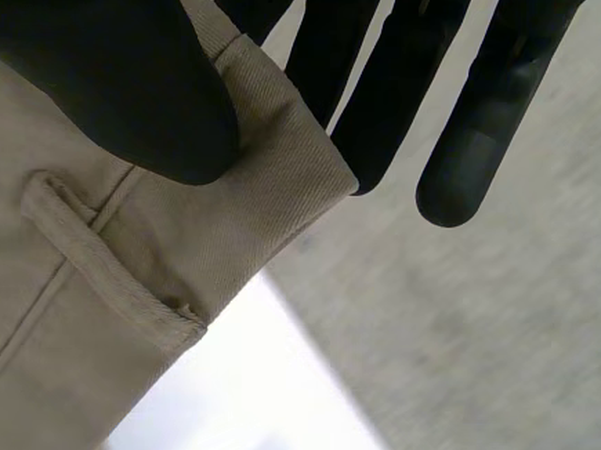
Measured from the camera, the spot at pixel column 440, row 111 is 628 millimeters away.
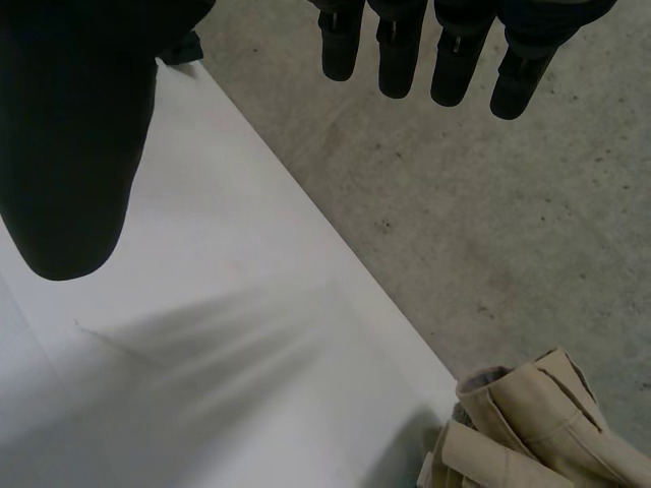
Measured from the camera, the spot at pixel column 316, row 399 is 335 millimeters away.
